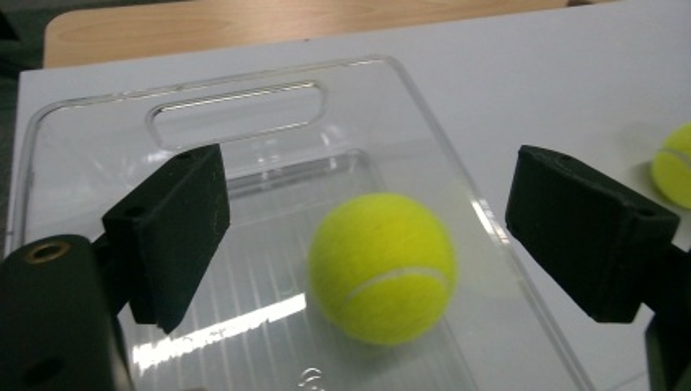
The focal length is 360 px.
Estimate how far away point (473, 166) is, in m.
0.24
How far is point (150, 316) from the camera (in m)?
0.07
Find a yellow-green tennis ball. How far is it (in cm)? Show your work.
Pixel: (672, 158)
Opposite edges: (671, 134), (671, 201)
Span in the image = 201 - 134 = 67 px
Real span: about 4.5 cm
Depth = focal length * real span / span in the image = 360 * 4.5 / 67 = 24.2 cm
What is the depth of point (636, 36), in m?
0.35
